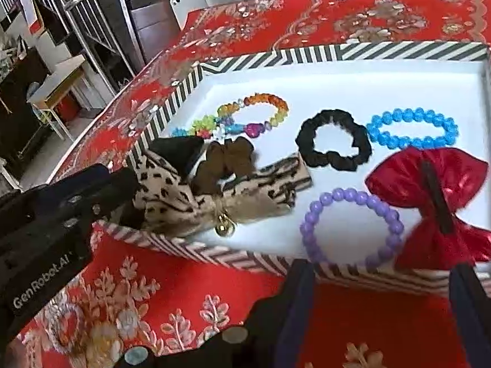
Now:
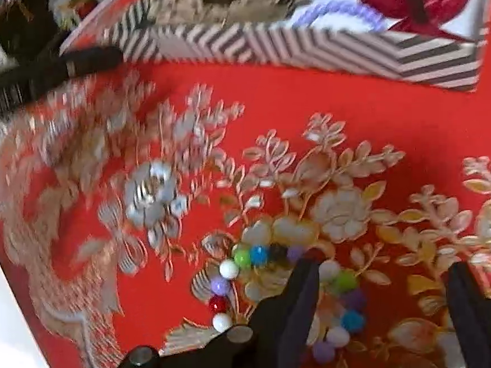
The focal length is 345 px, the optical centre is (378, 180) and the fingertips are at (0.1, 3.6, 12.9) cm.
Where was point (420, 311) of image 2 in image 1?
out of view
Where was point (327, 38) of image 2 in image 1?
[352, 273]
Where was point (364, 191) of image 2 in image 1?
out of view
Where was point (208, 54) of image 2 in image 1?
[213, 261]
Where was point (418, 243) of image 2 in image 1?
out of view
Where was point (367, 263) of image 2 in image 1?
out of view
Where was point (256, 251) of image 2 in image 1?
out of view
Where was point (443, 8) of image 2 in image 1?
[462, 192]
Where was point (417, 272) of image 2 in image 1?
out of view
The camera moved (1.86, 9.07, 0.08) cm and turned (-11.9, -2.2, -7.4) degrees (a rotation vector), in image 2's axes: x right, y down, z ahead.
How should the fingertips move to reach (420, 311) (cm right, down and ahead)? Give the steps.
In image 1: out of view, so can't triangulate
Estimated depth: about 14.0 cm
Right of the camera: about 1.8 cm
Down from the camera: about 5.6 cm
Offset = (right, down, depth) - fingertips = (1.8, 5.6, 14.0) - (0.1, 3.6, 12.9) = (1.7, 2.0, 1.1) cm
Would closing now pinch that exact spot? no
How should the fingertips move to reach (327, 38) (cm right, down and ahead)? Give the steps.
In image 1: (352, 273)
Lens distortion: too large to triangulate
Estimated depth: about 18.4 cm
Right of the camera: about -2.9 cm
Down from the camera: about -8.1 cm
Offset = (right, down, depth) - fingertips = (-2.9, -8.1, 18.4) - (0.1, 3.6, 12.9) = (-3.0, -11.7, 5.5) cm
Would closing now pinch that exact spot? no
